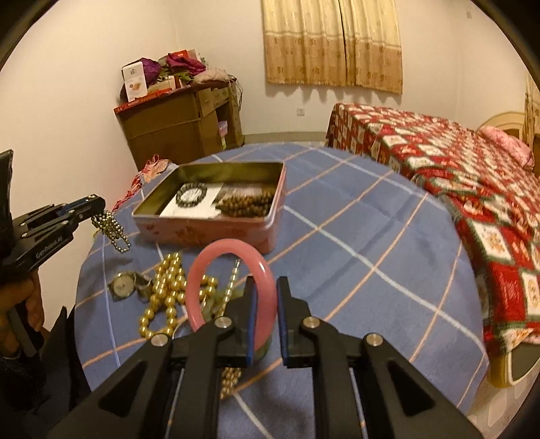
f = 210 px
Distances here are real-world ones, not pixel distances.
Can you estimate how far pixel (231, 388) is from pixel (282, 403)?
Close to 4.3 cm.
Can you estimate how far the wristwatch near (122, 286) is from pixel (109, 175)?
Close to 121.6 cm.
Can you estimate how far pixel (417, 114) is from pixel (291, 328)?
Close to 174.6 cm.
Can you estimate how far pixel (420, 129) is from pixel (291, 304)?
Close to 104.8 cm.
